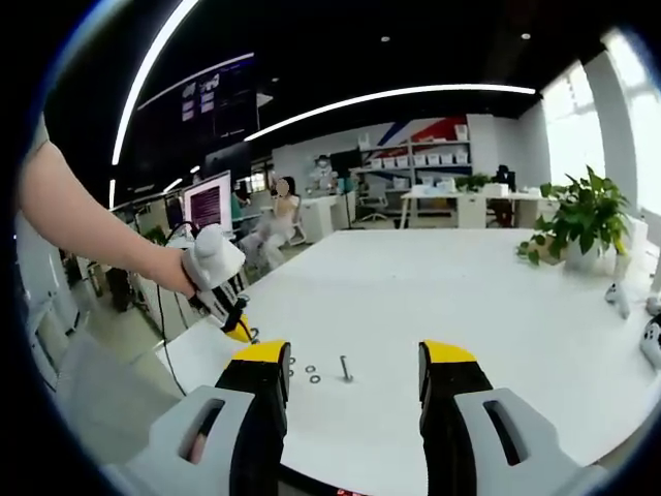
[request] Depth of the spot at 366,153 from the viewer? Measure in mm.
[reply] 5485
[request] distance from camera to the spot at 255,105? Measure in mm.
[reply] 597
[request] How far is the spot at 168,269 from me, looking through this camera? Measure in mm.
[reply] 224
